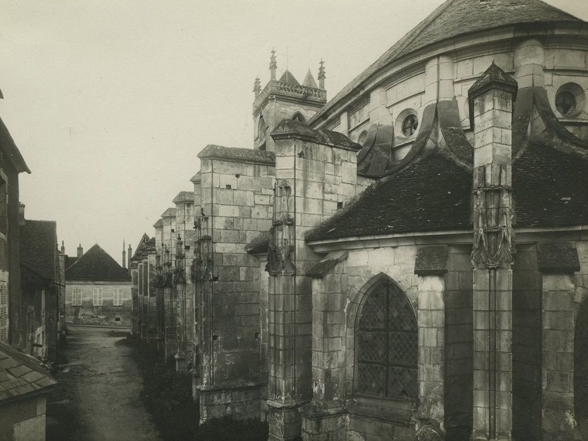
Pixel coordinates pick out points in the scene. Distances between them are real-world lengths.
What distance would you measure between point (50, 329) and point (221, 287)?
1625 centimetres

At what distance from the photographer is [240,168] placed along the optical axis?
13.6 meters

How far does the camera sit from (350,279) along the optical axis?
10.1 meters

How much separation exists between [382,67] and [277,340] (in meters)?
8.96

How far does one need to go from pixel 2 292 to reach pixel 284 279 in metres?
7.17

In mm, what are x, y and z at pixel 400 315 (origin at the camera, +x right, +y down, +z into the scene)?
(2266, 2028, 9432)

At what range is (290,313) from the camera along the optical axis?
10.4 m

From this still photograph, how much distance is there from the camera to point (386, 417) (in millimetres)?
9232

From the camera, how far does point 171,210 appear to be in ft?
81.7

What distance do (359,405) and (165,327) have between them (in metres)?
14.6

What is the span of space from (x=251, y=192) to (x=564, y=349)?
9.10 metres

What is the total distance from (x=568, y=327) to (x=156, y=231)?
24.1 meters

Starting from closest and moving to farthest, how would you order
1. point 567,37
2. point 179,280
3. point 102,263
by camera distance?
point 567,37 → point 179,280 → point 102,263

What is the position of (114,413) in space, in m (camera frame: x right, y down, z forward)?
(-6.03, 6.47, 15.02)

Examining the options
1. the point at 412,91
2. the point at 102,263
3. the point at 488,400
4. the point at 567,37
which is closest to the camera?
the point at 488,400

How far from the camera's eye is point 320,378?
9.76m

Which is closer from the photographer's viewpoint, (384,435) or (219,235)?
(384,435)

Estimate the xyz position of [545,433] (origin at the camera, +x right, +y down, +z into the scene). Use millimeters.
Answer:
(4274, 3618, 7523)

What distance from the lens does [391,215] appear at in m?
9.69

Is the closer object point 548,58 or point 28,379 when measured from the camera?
point 28,379

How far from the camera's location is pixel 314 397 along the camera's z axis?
32.4ft

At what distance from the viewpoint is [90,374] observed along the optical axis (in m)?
20.9

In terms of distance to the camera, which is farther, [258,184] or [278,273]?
[258,184]
